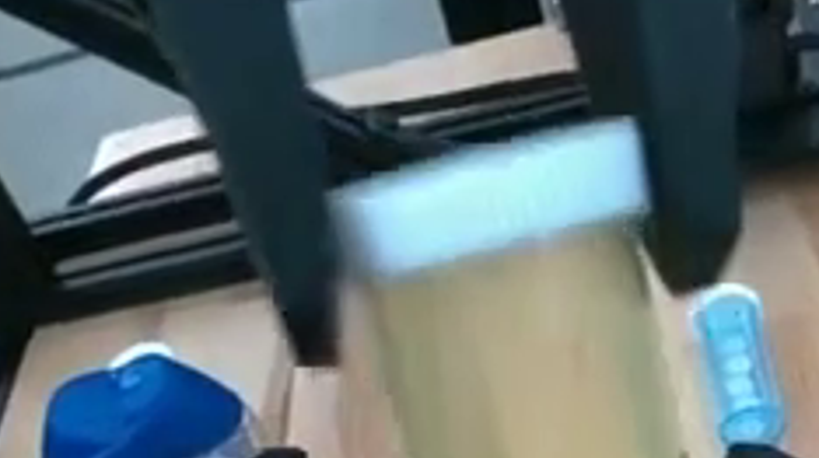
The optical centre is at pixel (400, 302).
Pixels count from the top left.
Operator: Where would the bottle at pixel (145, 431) be in the camera's coordinate system (x forward, y right, z up)? Give x, y, z in m.
Robot: (0.362, -0.085, -0.040)
